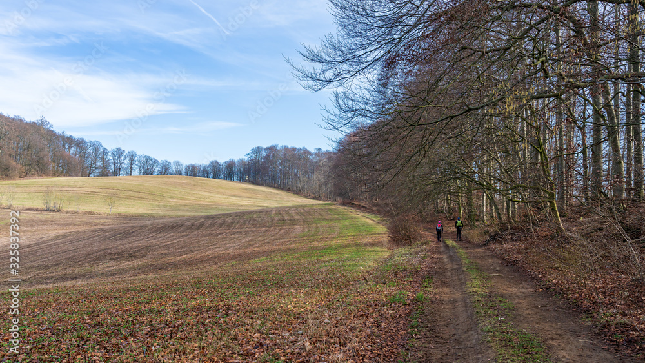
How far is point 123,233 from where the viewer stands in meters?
33.6

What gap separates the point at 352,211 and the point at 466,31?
1781 inches

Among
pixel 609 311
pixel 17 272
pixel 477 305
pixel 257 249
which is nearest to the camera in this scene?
pixel 609 311

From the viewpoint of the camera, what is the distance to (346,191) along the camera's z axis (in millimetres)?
67000

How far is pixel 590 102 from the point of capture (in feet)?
28.6

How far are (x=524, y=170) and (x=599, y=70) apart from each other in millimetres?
10402

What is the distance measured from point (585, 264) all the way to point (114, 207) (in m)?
55.9

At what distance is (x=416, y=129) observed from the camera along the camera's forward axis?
9.07 metres

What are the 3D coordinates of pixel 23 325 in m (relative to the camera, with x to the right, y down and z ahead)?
(-6.49, 3.14, 7.42)

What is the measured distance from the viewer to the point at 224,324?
7359 mm

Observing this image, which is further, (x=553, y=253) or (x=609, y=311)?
(x=553, y=253)

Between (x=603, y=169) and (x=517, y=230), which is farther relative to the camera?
(x=517, y=230)

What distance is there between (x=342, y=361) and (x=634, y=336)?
4406 mm

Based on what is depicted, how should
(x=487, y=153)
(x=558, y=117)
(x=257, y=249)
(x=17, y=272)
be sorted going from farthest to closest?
(x=257, y=249)
(x=17, y=272)
(x=487, y=153)
(x=558, y=117)

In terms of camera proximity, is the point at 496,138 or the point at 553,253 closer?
the point at 553,253

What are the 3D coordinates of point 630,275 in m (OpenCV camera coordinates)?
(6.20, 1.90, 6.88)

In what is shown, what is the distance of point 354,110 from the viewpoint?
839 centimetres

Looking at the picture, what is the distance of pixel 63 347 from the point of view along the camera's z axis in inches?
241

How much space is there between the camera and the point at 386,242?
75.9 ft

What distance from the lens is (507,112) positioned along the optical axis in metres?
7.49

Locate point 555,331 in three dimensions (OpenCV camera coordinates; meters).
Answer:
(4.05, 2.61, 5.95)

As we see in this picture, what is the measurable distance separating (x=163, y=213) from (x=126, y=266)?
3144 cm

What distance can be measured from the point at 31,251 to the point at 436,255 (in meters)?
28.3
